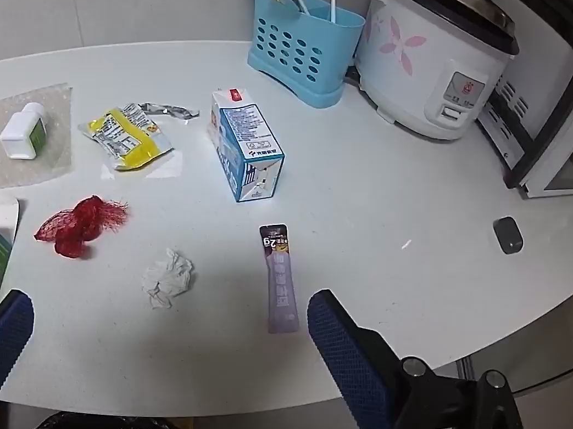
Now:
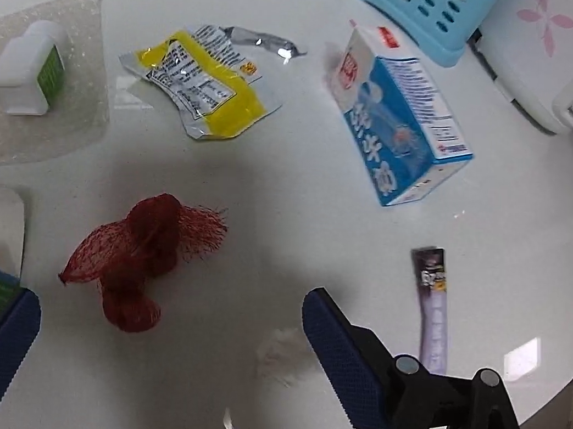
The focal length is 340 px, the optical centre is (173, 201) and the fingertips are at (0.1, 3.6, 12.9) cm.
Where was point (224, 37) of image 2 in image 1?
[141, 110]
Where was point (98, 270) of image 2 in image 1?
[55, 234]
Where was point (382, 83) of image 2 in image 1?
[224, 124]
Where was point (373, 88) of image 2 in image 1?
[222, 128]
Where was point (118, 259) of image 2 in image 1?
[66, 229]
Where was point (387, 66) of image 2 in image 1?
[225, 113]
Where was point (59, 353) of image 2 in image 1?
[28, 274]
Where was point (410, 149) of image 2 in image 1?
[235, 159]
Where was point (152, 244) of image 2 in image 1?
[85, 222]
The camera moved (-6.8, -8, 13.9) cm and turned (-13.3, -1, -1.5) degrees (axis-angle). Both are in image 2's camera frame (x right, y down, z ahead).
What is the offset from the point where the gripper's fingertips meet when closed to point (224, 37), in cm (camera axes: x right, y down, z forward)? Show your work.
Match in image 1: (141, 110)
Lens distortion: too large to triangulate
Estimated depth: about 23.3 cm
Right of the camera: about 3.9 cm
Down from the camera: about -12.4 cm
Offset = (right, down, depth) - fingertips = (3.9, -12.4, 23.3) - (0.1, 3.6, 12.9) = (3.8, -16.0, 10.4) cm
Between the fingers? no
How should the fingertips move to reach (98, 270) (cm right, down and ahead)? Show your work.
Match in image 1: (55, 234)
Lens distortion: small
With the camera's turn undone = (55, 234) rotated by (13.3, 1, 1.5) degrees = (61, 152)
Parallax in y = 152 - 270 = -118 px
Pixels from centre = 152 - 201 = -49 px
Depth = (focal length * move down - pixels from centre * move ahead) / parallax = (340 * (-8) - (-49) * 13.9) / (-118) = (-2720 - (-681.1)) / (-118) = -2038.9 / (-118) = 17.3 cm
Right of the camera = (x - centre x) * depth / focal length = (98 - 173) * 17.3 / 340 = -3.8 cm
Down from the camera = (y - centre y) * depth / focal length = (270 - 201) * 17.3 / 340 = 3.5 cm
Offset = (right, down, depth) - fingertips = (-3.8, 3.5, 17.3) - (0.1, 3.6, 12.9) = (-3.9, -0.1, 4.4) cm
Between the fingers? no
